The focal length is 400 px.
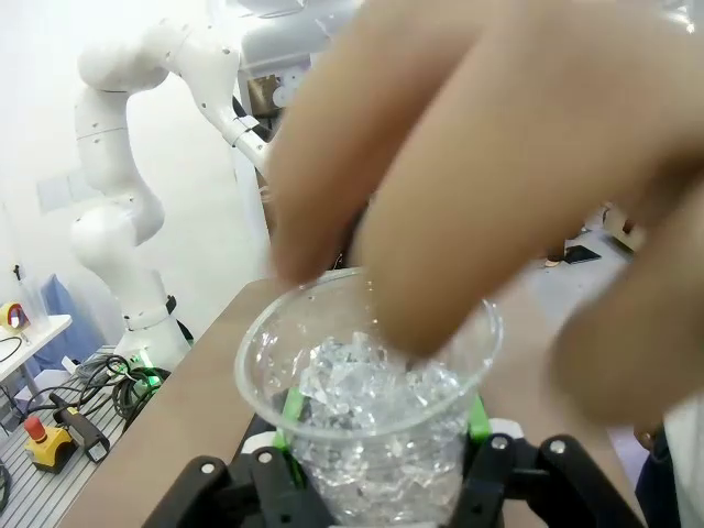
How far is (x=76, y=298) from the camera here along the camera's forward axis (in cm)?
199.3

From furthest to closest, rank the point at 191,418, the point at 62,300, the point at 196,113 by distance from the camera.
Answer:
the point at 62,300
the point at 196,113
the point at 191,418

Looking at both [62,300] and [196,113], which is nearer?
[196,113]

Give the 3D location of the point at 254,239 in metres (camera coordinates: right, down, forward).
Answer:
(-0.467, -0.178, 1.840)

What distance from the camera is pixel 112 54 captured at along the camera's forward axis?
1.578ft

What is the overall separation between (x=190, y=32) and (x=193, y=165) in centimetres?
124.6

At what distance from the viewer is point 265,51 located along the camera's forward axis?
4026mm

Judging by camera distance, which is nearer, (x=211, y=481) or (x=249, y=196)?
(x=211, y=481)

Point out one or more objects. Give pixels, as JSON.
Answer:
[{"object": "clear plastic iced cup", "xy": [369, 397]}]

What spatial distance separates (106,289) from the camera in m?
1.978

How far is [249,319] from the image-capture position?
713 mm

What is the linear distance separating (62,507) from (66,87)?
202.7cm

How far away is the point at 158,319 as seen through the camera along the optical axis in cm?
72.9

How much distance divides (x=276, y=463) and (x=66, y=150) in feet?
7.533

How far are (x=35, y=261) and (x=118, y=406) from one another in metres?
1.996

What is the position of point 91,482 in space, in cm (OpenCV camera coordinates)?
(-31.6, 25.0, 35.6)

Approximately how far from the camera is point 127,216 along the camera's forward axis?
2.167 ft

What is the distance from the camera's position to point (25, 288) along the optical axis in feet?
2.701
